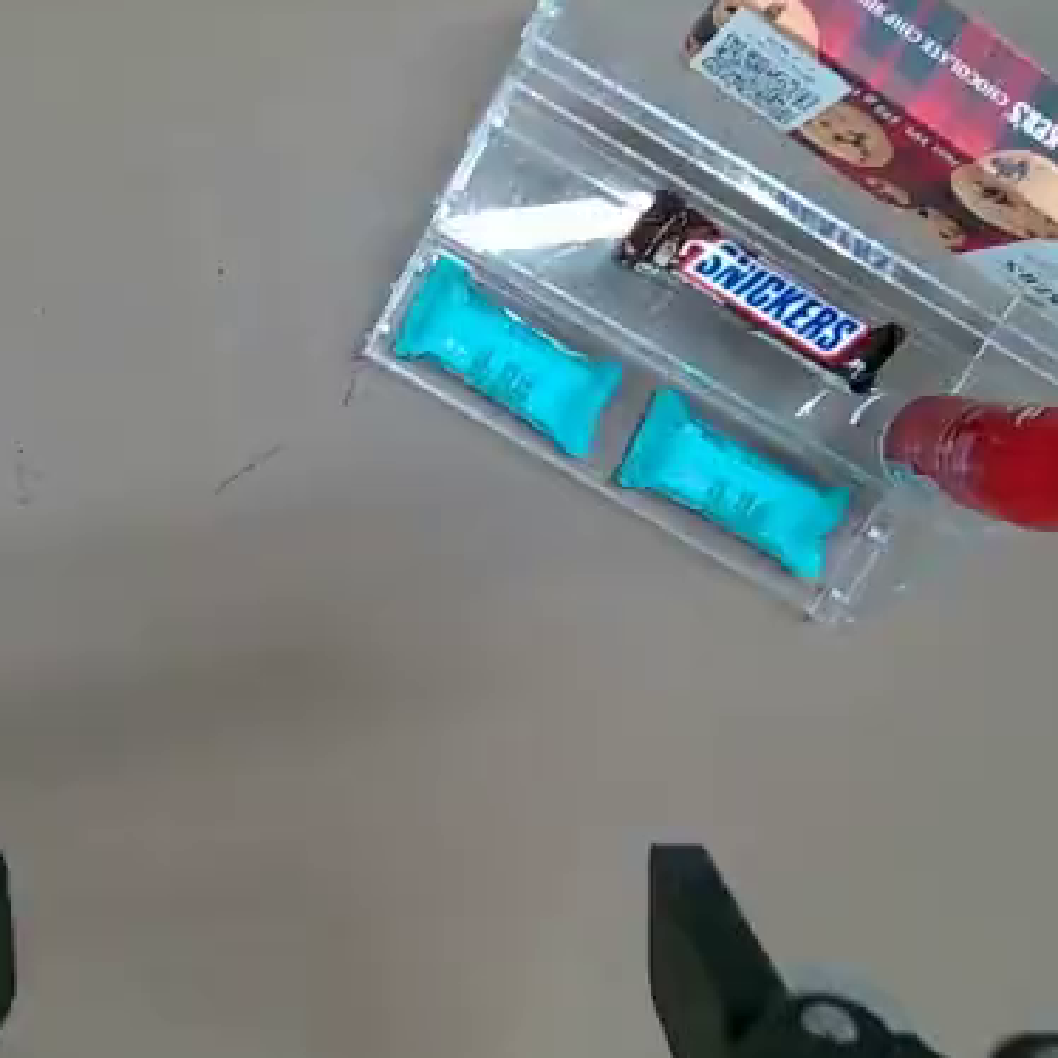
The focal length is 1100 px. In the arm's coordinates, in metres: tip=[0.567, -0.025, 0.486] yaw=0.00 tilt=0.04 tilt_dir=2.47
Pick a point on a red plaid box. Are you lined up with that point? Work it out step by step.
Red plaid box: at (827, 38)
Spot straight below the gripper: (411, 485)
Offset right in the image: about 0.152 m
Offset up in the image: about 0.181 m
Image right, in the arm's axes = (cos(yaw), sin(yaw)) = (cos(0.00), sin(0.00)) = (1.000, 0.000)
Image up, in the arm's axes = (-sin(yaw), cos(yaw)) = (0.000, 1.000)
Move = offset right * image right + offset up * image up = 0.152 * (1.000, 0.000) + 0.181 * (0.000, 1.000) = (0.152, 0.181) m
New position = tip + move = (0.567, -0.025) + (0.152, 0.181) = (0.719, 0.156) m
Distance to move = sqrt(0.152^2 + 0.181^2) = 0.236 m
Lined up (within 0.02 m)? 0.236 >= 0.02, so no
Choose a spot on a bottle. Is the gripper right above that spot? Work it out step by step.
Bottle: at (1028, 465)
Spot straight below the gripper: (411, 485)
Offset right in the image: about 0.249 m
Offset up in the image: about 0.027 m
Image right, in the arm's axes = (cos(yaw), sin(yaw)) = (cos(0.00), sin(0.00)) = (1.000, 0.000)
Image up, in the arm's axes = (-sin(yaw), cos(yaw)) = (0.000, 1.000)
Move = offset right * image right + offset up * image up = 0.249 * (1.000, 0.000) + 0.027 * (0.000, 1.000) = (0.249, 0.027) m
New position = tip + move = (0.567, -0.025) + (0.249, 0.027) = (0.816, 0.002) m
Distance to move = sqrt(0.249^2 + 0.027^2) = 0.250 m
Lined up (within 0.02 m)? 0.250 >= 0.02, so no
